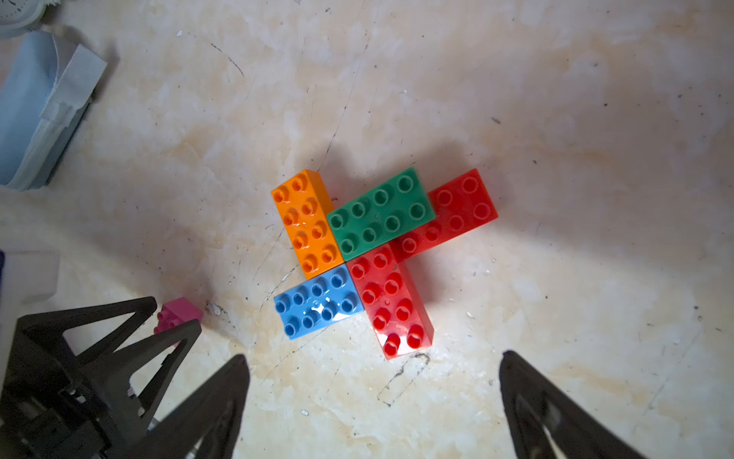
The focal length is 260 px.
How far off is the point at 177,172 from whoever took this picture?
10 inches.
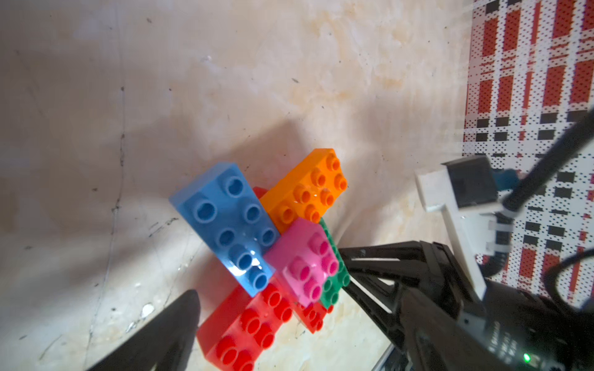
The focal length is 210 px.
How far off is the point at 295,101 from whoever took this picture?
6 inches.
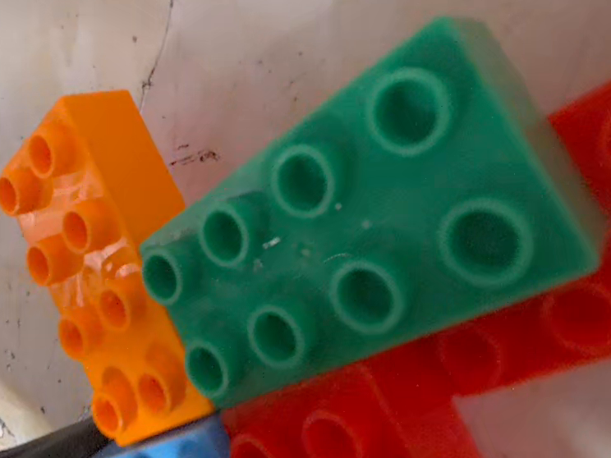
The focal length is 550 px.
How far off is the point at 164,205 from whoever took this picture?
4 inches.
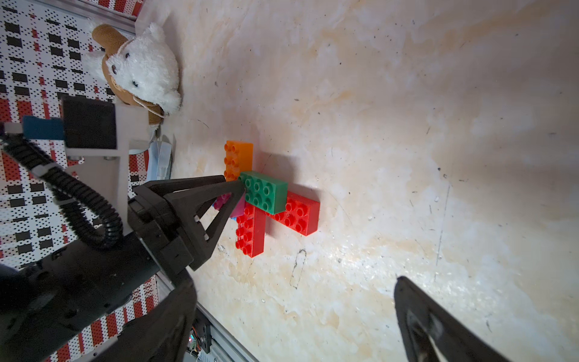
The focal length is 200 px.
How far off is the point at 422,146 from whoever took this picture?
6 inches.
